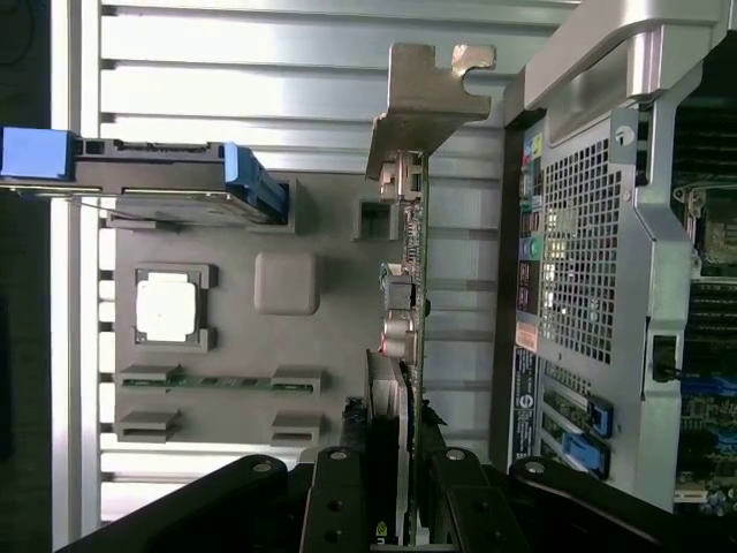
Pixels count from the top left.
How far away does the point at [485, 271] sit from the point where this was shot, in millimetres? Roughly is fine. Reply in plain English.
354 mm or so.
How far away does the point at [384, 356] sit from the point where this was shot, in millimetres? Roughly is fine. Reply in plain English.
154 mm or so.
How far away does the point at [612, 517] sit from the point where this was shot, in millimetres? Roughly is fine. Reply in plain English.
84 mm or so.
